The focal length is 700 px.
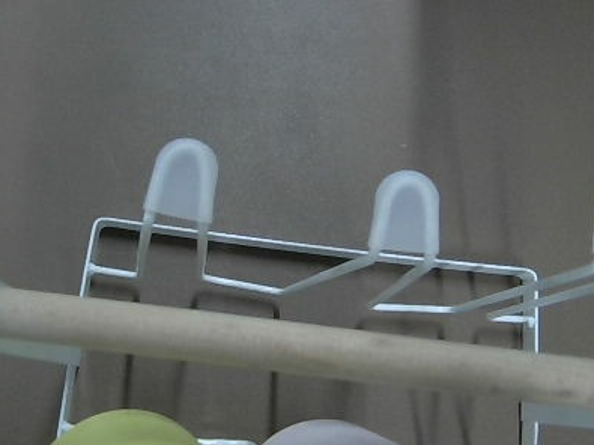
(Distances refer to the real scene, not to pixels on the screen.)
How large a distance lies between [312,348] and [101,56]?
10.22 inches

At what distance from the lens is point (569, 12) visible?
1.387ft

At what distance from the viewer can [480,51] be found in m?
0.41

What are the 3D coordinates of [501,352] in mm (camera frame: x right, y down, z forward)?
(54, 35, 191)

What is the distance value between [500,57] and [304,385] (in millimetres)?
216

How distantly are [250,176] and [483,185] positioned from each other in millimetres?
126

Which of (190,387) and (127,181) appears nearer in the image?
(190,387)

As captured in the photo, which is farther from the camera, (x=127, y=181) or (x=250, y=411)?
(x=127, y=181)

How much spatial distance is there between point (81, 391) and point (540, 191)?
0.26 m

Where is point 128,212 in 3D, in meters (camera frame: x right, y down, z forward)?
(-0.089, -0.005, 0.361)

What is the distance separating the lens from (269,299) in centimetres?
35.8

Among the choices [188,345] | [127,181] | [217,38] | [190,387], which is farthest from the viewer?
[217,38]

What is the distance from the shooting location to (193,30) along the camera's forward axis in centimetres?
39.1

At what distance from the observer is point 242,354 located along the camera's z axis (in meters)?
0.18

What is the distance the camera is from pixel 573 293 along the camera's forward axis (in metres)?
0.38

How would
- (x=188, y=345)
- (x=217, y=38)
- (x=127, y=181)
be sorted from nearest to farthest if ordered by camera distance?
(x=188, y=345) → (x=127, y=181) → (x=217, y=38)

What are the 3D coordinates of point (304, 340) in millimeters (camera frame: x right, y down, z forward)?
(2, 31, 183)

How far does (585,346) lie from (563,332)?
0.01 metres

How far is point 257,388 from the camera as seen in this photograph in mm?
346

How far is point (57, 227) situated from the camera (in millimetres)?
353

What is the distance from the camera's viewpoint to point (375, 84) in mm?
396

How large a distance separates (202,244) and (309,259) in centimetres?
5.7

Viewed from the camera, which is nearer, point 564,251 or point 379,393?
point 379,393
